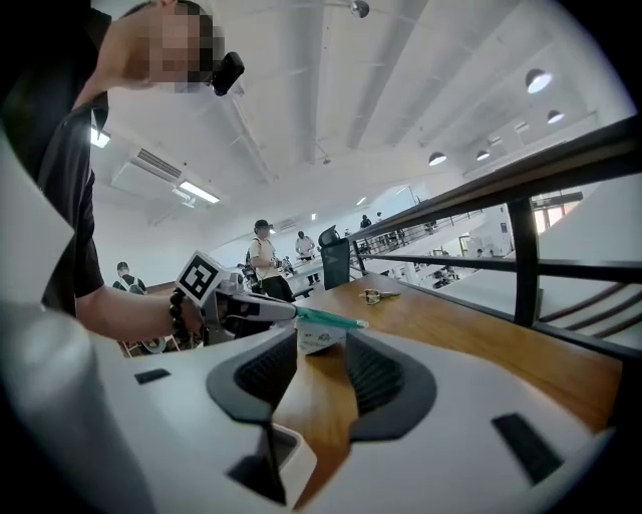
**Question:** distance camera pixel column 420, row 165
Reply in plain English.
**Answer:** Pixel column 420, row 165 sits 426.1 centimetres from the camera.

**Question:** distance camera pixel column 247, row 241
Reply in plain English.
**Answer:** Pixel column 247, row 241 sits 457.7 centimetres from the camera.

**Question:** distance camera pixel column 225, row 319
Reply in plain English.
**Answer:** Pixel column 225, row 319 sits 19.8 centimetres from the camera.

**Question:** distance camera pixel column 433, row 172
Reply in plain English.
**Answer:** Pixel column 433, row 172 sits 432.3 centimetres from the camera.

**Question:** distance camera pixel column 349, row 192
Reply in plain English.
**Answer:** Pixel column 349, row 192 sits 432.5 centimetres from the camera.

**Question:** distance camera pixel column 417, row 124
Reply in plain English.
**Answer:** Pixel column 417, row 124 sits 299.5 centimetres from the camera.

